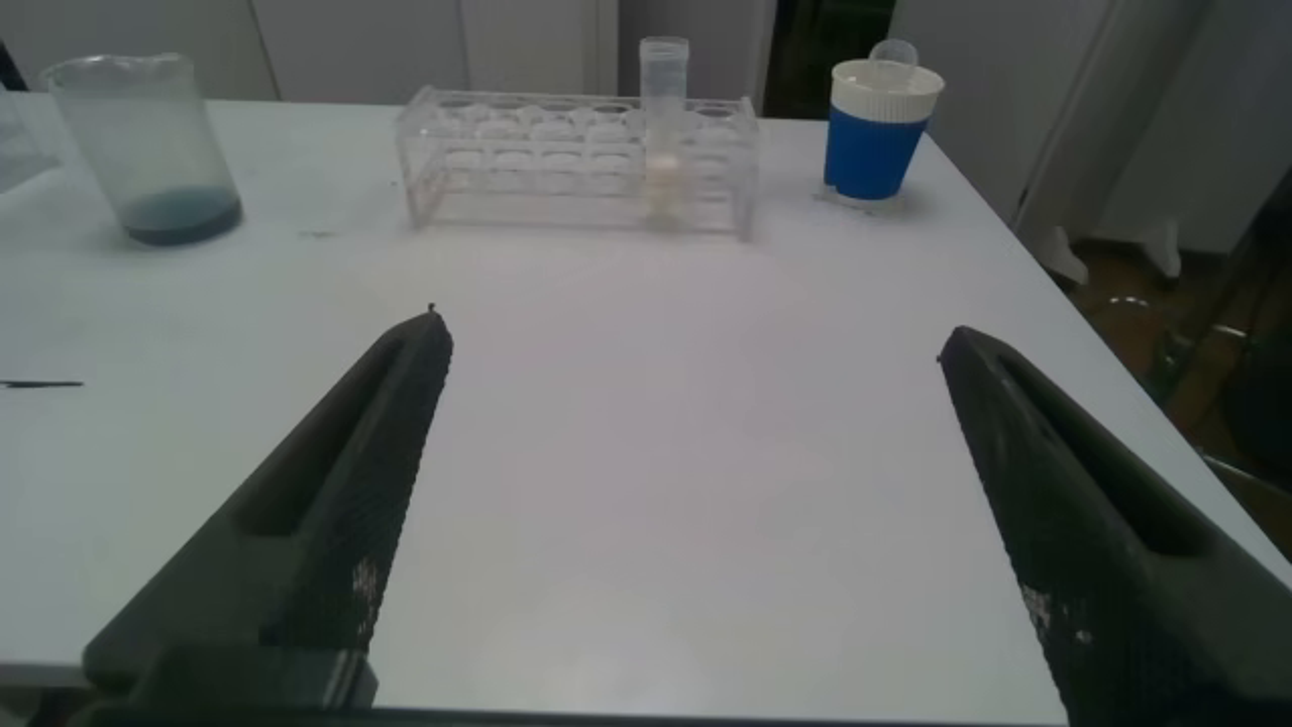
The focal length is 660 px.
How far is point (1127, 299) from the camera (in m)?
1.575
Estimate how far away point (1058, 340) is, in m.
0.379
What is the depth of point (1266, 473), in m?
1.217
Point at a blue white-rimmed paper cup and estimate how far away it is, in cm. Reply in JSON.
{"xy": [881, 112], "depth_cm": 45.1}
